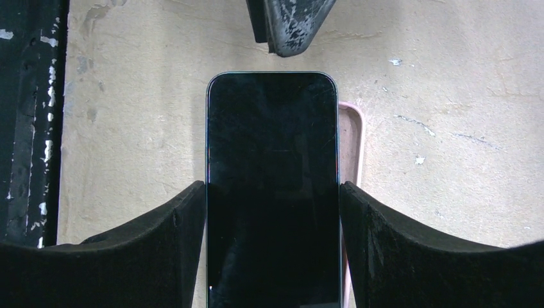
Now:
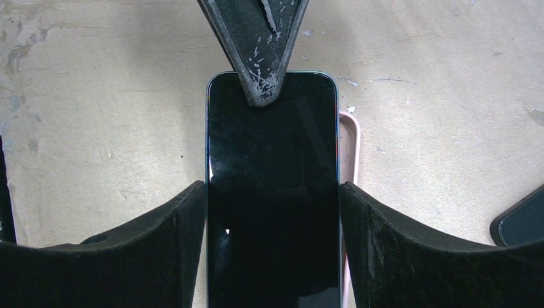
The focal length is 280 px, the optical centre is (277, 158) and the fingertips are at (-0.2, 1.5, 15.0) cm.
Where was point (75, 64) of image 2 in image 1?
[147, 38]
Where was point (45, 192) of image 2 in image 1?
[93, 165]
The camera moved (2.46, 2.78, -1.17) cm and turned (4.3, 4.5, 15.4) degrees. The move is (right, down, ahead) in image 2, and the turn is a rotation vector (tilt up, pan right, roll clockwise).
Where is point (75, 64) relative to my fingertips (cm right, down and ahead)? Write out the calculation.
Match in image 1: (147, 38)
Lens distortion: small
With the camera's turn undone = (147, 38) rotated by (-4.3, -4.5, -15.4) degrees = (98, 99)
Disparity in y = 99 − 64 = 35 px
Pixels from centre = 99 − 158 = -59 px
Depth = (focal length × move down − pixels from centre × move ahead) / disparity = (280 × 2.78 − (-59) × (-1.17)) / 35 = (778.4 − 69.03) / 35 = 709.37 / 35 = 20.3 cm
Right of the camera ≈ -14.9 cm
Down from the camera ≈ -7.0 cm
From the fingertips = (right, down, depth) − fingertips = (-14.9, -7.0, 20.3) − (-0.2, 1.5, 15.0) = (-14.7, -8.5, 5.3) cm
Between the fingers? no
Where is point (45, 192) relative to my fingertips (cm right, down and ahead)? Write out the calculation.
Match in image 1: (93, 165)
Lens distortion: small
With the camera's turn undone = (93, 165) rotated by (-4.3, -4.5, -15.4) degrees = (70, 242)
Disparity in y = 242 − 192 = 50 px
Pixels from centre = 242 − 158 = 84 px
Depth = (focal length × move down − pixels from centre × move ahead) / disparity = (280 × 2.78 − 84 × (-1.17)) / 50 = (778.4 − (-98.28)) / 50 = 876.68 / 50 = 17.5 cm
Right of the camera ≈ -14.7 cm
Down from the camera ≈ 2.1 cm
From the fingertips = (right, down, depth) − fingertips = (-14.7, 2.1, 17.5) − (-0.2, 1.5, 15.0) = (-14.5, 0.6, 2.5) cm
Between the fingers? no
